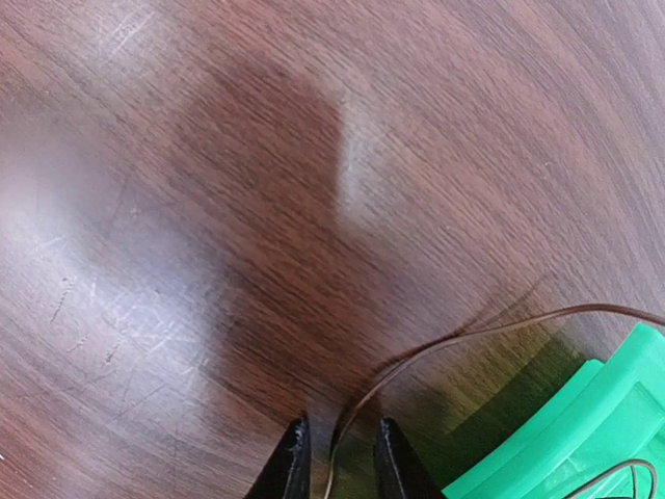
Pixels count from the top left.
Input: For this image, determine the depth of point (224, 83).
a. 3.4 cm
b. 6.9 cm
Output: b. 6.9 cm
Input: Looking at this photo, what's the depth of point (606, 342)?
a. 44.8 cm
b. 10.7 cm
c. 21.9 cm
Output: b. 10.7 cm
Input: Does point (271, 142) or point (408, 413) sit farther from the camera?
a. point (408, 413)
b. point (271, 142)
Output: a. point (408, 413)
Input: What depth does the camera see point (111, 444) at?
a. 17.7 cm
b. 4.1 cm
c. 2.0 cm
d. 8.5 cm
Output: d. 8.5 cm
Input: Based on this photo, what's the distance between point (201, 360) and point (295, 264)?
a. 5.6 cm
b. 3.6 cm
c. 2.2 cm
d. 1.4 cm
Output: b. 3.6 cm
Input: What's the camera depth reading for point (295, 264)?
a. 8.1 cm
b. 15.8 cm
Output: a. 8.1 cm
